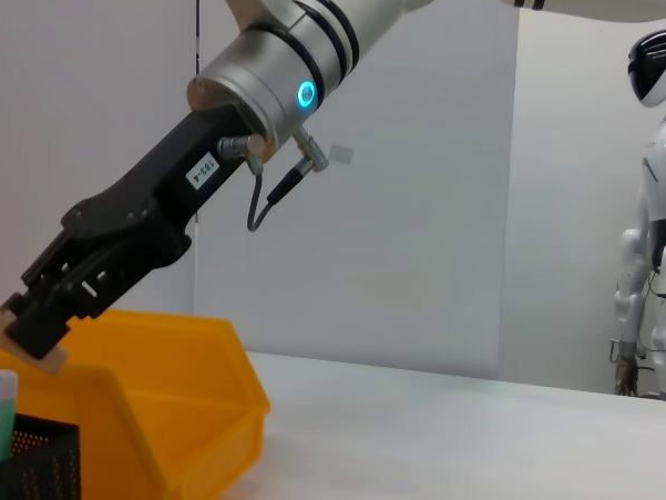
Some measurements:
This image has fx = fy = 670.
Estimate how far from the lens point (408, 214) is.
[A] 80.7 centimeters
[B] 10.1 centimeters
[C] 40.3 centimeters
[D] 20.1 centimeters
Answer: [A] 80.7 centimeters
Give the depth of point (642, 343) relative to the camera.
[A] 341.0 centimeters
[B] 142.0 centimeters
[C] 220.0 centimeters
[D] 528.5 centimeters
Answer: [C] 220.0 centimeters
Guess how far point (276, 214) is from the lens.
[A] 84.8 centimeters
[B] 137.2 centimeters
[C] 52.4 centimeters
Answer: [A] 84.8 centimeters
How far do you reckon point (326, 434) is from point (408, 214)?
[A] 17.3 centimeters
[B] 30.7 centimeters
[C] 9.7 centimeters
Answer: [B] 30.7 centimeters
